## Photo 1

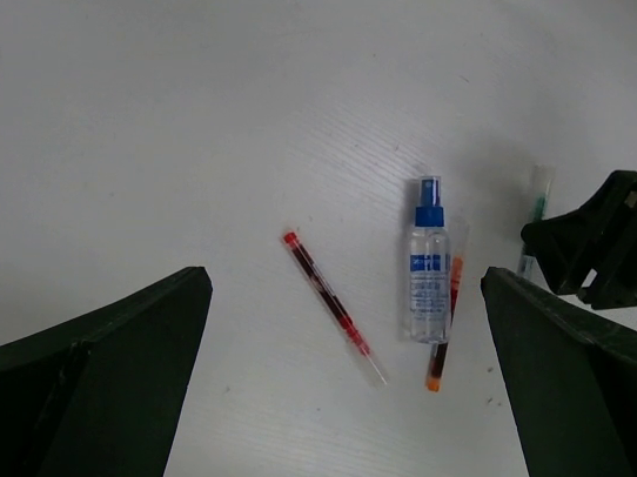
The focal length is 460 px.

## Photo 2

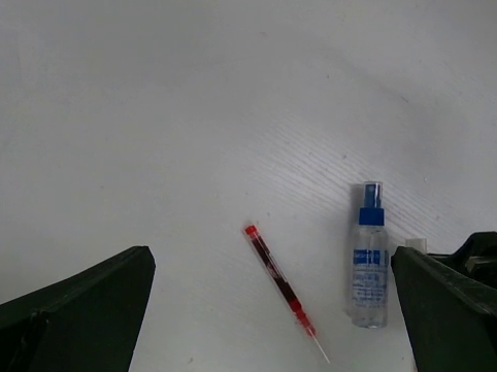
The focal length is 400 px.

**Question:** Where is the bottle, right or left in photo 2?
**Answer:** Right

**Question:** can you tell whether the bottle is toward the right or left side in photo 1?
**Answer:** Right

